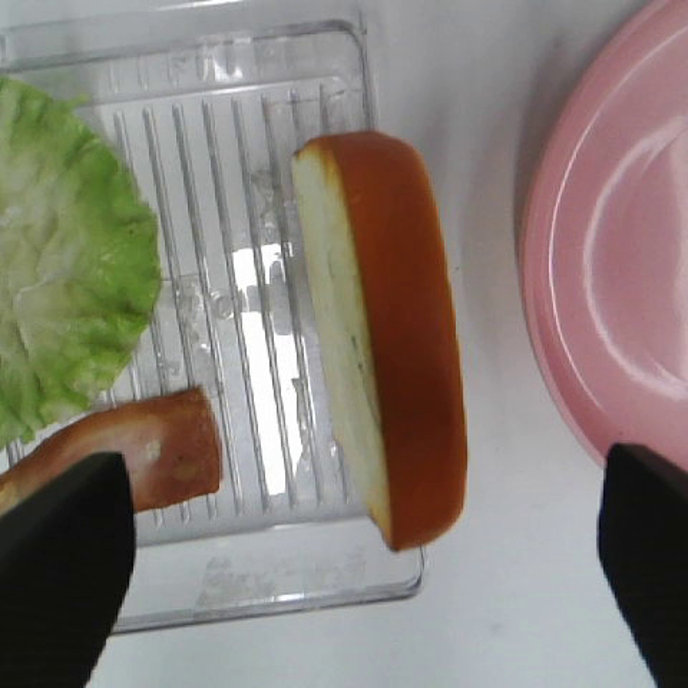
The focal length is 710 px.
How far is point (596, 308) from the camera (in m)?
0.273
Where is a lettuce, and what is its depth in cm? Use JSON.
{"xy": [16, 316], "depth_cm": 23.6}
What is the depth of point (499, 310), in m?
0.279
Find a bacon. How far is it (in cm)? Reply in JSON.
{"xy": [139, 456], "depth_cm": 28.0}
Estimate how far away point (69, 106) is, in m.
0.252
